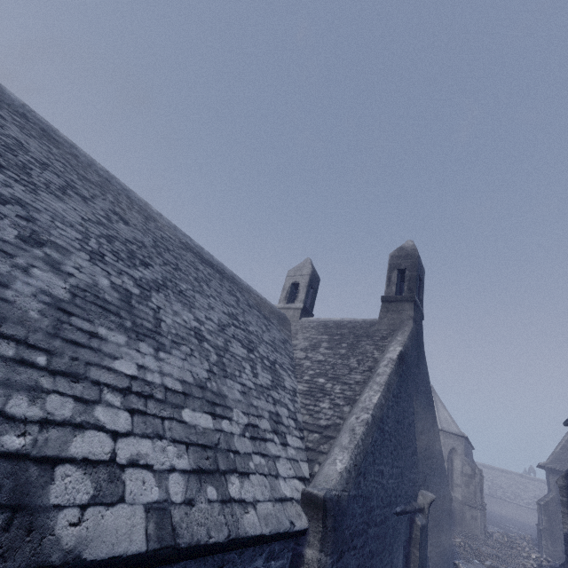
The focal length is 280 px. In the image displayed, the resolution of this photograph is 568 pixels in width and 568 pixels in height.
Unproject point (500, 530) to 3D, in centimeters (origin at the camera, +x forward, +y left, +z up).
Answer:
(3416, -2599, -2962)

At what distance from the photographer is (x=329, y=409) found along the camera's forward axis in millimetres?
6766

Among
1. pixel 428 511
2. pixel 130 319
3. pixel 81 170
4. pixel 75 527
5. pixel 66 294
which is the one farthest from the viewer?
pixel 428 511

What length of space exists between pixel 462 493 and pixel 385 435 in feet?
89.6

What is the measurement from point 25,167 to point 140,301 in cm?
313

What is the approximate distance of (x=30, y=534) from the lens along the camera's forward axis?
5.74 ft

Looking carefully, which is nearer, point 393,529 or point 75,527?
point 75,527

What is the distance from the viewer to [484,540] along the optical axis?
901 inches

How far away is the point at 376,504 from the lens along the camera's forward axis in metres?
5.88

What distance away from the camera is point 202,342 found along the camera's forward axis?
17.6 feet

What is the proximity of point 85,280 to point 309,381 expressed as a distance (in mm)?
6239

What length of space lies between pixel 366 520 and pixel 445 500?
33.6ft

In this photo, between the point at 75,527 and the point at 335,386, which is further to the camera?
the point at 335,386

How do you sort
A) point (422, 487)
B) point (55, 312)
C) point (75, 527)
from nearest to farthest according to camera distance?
point (75, 527) < point (55, 312) < point (422, 487)

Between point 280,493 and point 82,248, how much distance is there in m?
4.69

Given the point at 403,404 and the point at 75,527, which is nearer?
the point at 75,527

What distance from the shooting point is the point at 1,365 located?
2312 millimetres

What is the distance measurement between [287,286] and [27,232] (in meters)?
13.2

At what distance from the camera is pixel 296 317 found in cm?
1466

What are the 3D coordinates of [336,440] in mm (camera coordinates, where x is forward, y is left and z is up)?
(5570, -1036, -3072)

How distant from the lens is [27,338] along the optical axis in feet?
8.68

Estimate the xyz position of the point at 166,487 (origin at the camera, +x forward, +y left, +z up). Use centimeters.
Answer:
(270, 112, -193)

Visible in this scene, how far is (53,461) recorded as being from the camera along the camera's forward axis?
2131 millimetres
